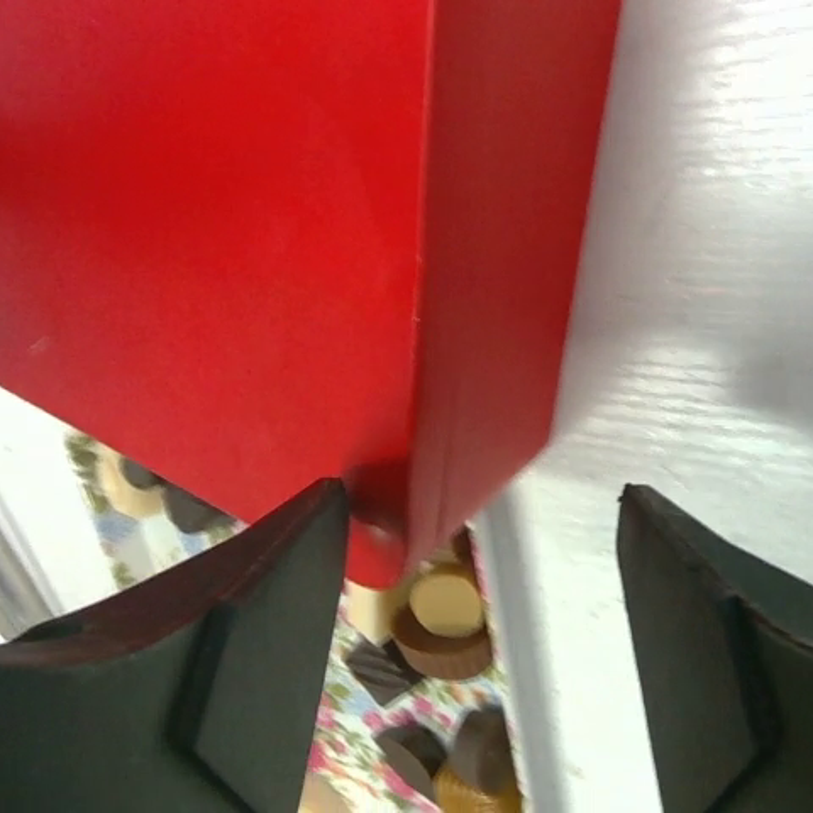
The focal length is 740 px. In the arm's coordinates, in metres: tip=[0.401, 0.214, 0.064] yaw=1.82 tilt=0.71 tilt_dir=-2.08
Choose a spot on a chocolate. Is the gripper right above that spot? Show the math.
Chocolate: pixel (383, 673)
Going straight down, the gripper lands at: (589, 408)
Error right in the image: about -0.064 m
Error up in the image: about -0.108 m
Image right, in the arm's axes = (cos(yaw), sin(yaw)) = (cos(1.82), sin(1.82)) = (-0.247, 0.969)
Image up, in the arm's axes = (-sin(yaw), cos(yaw)) = (-0.969, -0.247)
Move = error right * image right + error up * image up = -0.064 * (-0.247, 0.969) + (-0.108) * (-0.969, -0.247) = (0.120, -0.035) m
Goal = tip + move = (0.401, 0.214) + (0.120, -0.035) = (0.521, 0.179) m
Length of the move = sqrt(0.120^2 + (-0.035)^2) = 0.125 m
Lined up (within 0.02 m)? 0.125 >= 0.02, so no
